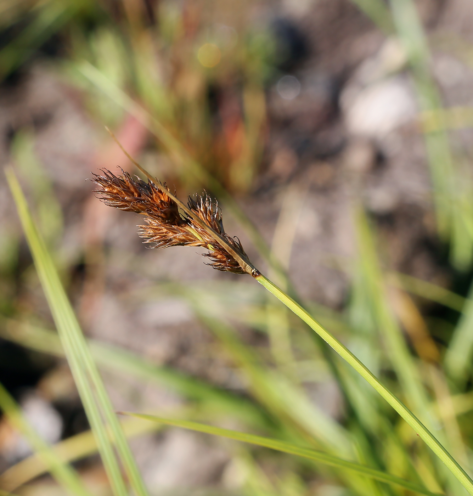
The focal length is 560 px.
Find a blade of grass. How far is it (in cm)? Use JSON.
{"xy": [427, 291], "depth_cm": 11.5}
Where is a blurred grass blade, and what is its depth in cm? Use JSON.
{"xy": [390, 322], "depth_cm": 9.0}
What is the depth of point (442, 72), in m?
0.150
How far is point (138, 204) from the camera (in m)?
0.052
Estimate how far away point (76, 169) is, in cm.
15.6
